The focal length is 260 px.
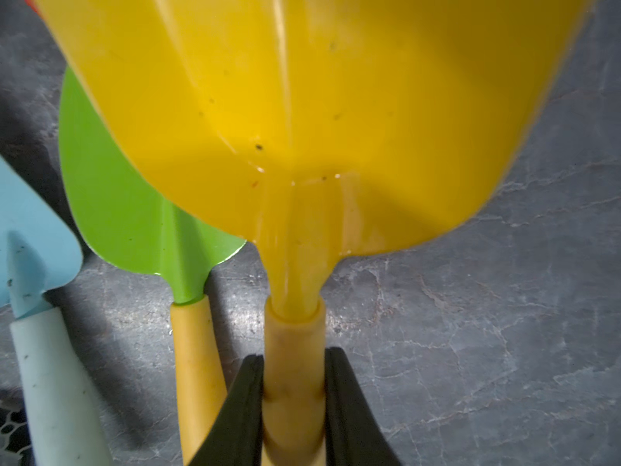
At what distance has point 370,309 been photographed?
0.447ft

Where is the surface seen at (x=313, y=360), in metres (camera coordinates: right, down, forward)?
(0.000, 0.033, 0.074)

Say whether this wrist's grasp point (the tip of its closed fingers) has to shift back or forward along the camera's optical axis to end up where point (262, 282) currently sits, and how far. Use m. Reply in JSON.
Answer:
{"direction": "forward", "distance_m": 0.033}

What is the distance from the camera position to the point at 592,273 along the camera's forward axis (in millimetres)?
139

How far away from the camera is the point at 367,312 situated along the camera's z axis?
0.448 feet

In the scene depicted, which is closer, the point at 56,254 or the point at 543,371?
the point at 56,254

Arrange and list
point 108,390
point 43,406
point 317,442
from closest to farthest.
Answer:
point 317,442, point 43,406, point 108,390

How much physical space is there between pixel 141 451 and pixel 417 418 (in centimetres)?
16.0

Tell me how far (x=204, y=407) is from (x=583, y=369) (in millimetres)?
196

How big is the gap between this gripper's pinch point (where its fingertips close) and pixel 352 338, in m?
0.05

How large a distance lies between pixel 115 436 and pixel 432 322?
0.616ft

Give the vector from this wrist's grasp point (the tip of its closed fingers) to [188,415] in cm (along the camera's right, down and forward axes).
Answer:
(-5.1, 3.1, 2.4)

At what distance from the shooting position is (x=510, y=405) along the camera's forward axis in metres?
0.15

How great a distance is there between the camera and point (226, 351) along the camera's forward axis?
0.452 feet

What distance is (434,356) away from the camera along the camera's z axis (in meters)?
0.14

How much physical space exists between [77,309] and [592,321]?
0.26m

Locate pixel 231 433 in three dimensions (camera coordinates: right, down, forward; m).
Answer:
(-0.020, 0.045, 0.064)

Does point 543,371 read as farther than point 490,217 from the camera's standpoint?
Yes

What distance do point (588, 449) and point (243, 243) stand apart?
221 millimetres

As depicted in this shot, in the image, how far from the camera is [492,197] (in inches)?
5.00

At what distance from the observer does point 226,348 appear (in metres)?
0.14

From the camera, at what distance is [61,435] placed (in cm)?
11.3

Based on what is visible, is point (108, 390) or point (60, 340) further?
point (108, 390)

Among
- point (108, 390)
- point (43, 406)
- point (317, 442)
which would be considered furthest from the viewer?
point (108, 390)

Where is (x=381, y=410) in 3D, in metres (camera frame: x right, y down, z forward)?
(0.039, 0.091, 0.151)

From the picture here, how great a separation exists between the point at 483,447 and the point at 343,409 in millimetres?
144

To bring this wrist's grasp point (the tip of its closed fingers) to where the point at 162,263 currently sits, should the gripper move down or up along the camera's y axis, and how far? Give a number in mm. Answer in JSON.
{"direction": "up", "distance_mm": 35}
